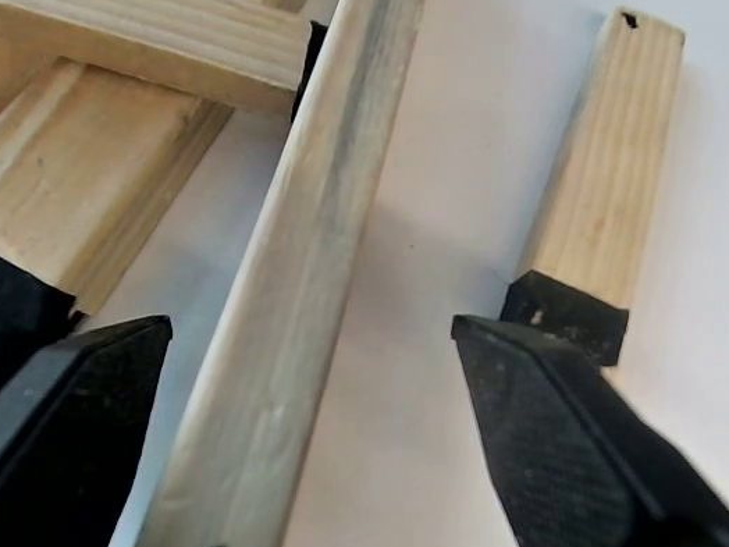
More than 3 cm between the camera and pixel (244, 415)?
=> yep
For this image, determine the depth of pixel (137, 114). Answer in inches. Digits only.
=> 4.1
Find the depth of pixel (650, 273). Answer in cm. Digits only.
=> 12.0
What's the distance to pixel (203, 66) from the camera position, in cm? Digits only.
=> 10.0
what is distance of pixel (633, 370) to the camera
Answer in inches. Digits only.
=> 4.2
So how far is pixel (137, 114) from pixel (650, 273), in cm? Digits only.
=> 13.9
